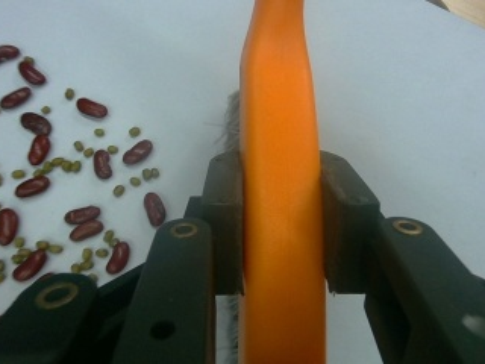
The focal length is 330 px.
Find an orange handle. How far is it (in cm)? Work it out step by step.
Position in the image: (284, 299)
Edges: (244, 181), (319, 181)
Size in the image = 319 - 244 = 75 px
Physical size ~ 2.0 cm
Depth = focal length * physical size / size in the image = 330 * 2.0 / 75 = 8.8 cm
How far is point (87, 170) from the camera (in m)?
0.16
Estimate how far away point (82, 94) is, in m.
0.18
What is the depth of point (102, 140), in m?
0.17
